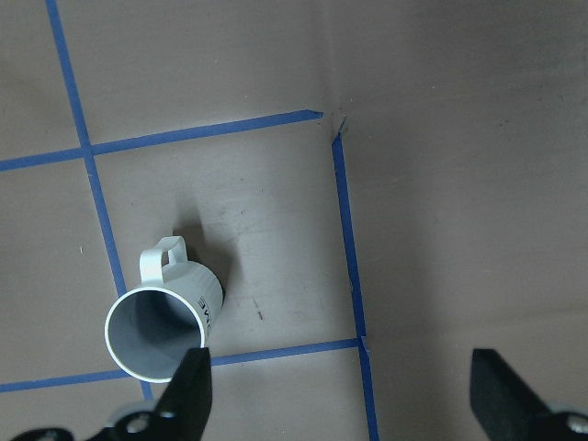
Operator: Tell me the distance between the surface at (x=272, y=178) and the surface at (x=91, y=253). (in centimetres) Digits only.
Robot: 20.1
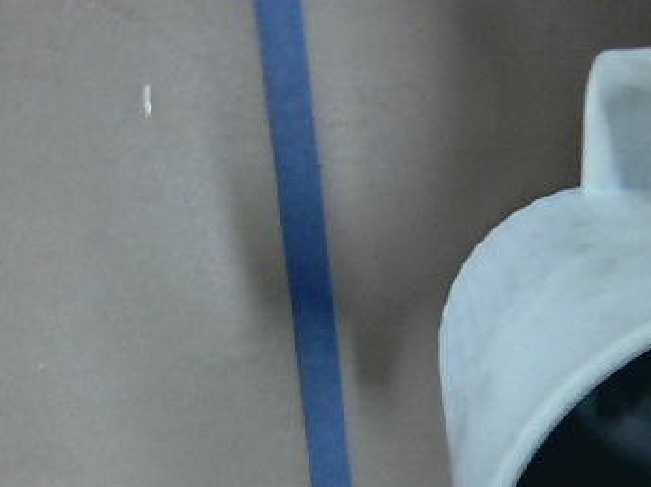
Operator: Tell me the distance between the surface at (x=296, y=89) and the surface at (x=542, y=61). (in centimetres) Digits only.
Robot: 5.6
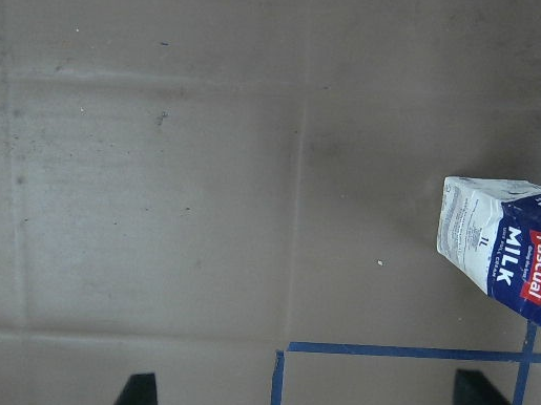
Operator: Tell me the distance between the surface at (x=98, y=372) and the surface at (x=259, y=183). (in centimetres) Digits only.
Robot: 24.2
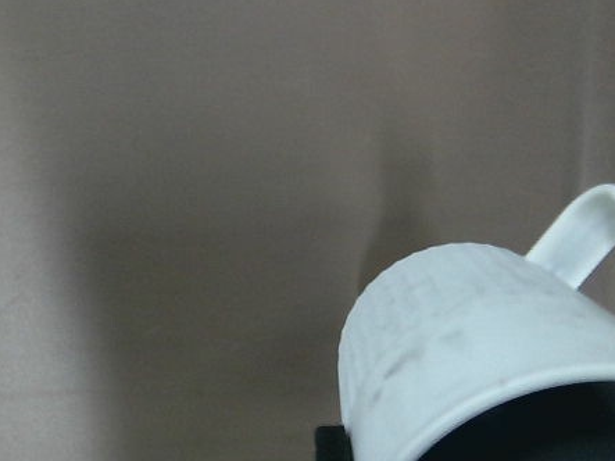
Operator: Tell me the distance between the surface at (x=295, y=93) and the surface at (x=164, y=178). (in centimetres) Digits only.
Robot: 5.4
